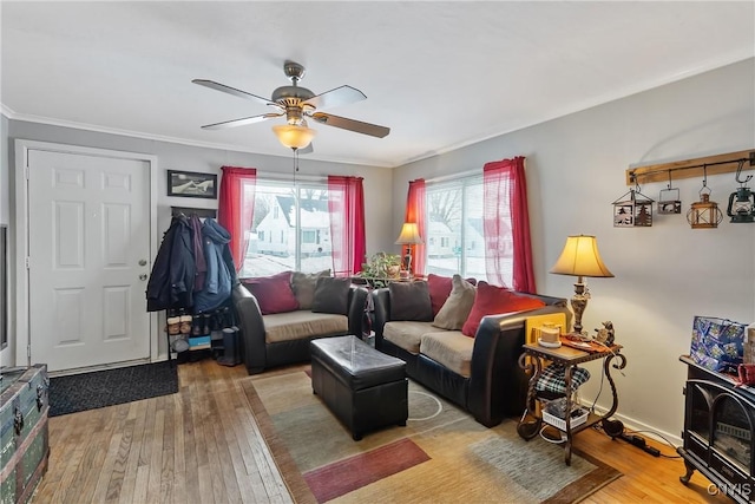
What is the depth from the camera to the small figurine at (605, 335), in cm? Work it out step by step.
Opposite edges: (608, 320), (608, 346)
Physical span parallel to the image plane: about 16.5 cm
Apparent span = 346 - 320 = 26 px
Focal length: about 360 px
Depth = focal length * physical span / apparent span = 360 * 16.5 / 26 = 228.5 cm
